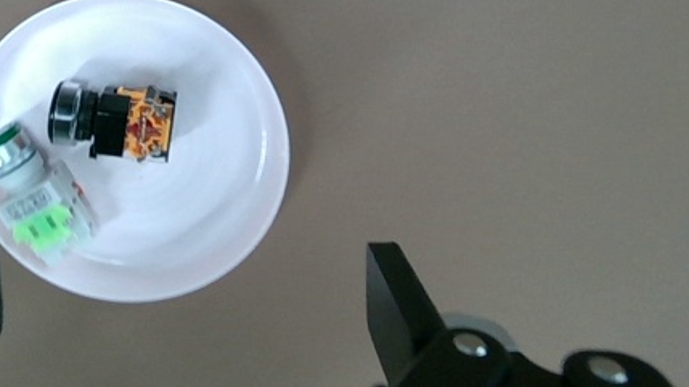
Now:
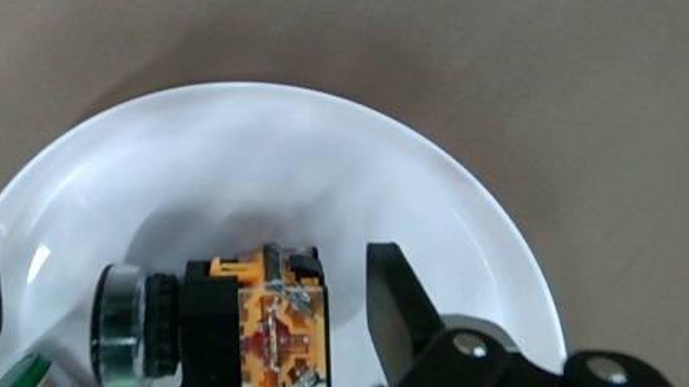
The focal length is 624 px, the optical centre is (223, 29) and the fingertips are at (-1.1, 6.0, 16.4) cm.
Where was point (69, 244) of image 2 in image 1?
[40, 68]
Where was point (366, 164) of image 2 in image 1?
[211, 52]
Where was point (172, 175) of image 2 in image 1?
[104, 40]
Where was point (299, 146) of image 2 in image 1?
[177, 37]
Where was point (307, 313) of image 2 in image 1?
[163, 118]
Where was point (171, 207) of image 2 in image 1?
[102, 57]
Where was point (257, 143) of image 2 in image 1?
[154, 31]
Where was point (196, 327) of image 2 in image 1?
[104, 117]
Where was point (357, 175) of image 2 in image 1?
[205, 58]
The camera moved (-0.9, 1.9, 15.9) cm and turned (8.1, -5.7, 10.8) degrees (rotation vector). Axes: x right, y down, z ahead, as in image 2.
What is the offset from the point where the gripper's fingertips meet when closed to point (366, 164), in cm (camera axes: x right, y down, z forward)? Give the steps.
In image 1: (211, 52)
Lens distortion: small
Without the rotation = (211, 52) rotated by (-8.1, 5.7, -10.8) degrees = (286, 137)
Parallax in x = 286 - 366 = -80 px
Pixels from centre = 286 - 223 = 63 px
Depth = (focal length * move right - pixels from centre * move ahead) / parallax = (624 * (-0.9) - 63 * 15.9) / (-80) = (-561.6 - 1001.7) / (-80) = -1563.3 / (-80) = 19.5 cm
Right of the camera = (x - centre x) * depth / focal length = (366 - 223) * 19.5 / 624 = 4.5 cm
Down from the camera = (y - centre y) * depth / focal length = (164 - 29) * 19.5 / 624 = 4.2 cm
Offset = (right, down, depth) - fingertips = (4.5, 4.2, 19.5) - (-1.1, 6.0, 16.4) = (5.6, -1.8, 3.1) cm
Would the fingertips close on that exact spot? no
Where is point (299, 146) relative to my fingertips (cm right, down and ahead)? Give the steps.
In image 1: (177, 37)
Lens distortion: small
Without the rotation = (177, 37) rotated by (-8.1, 5.7, -10.8) degrees = (249, 128)
Parallax in x = 249 - 299 = -50 px
Pixels from centre = 249 - 223 = 26 px
Depth = (focal length * move right - pixels from centre * move ahead) / parallax = (624 * (-0.9) - 26 * 15.9) / (-50) = (-561.6 - 413.4) / (-50) = -975 / (-50) = 19.5 cm
Right of the camera = (x - centre x) * depth / focal length = (299 - 223) * 19.5 / 624 = 2.4 cm
Down from the camera = (y - centre y) * depth / focal length = (146 - 29) * 19.5 / 624 = 3.7 cm
Offset = (right, down, depth) - fingertips = (2.4, 3.7, 19.5) - (-1.1, 6.0, 16.4) = (3.5, -2.3, 3.1) cm
Would the fingertips close on that exact spot? no
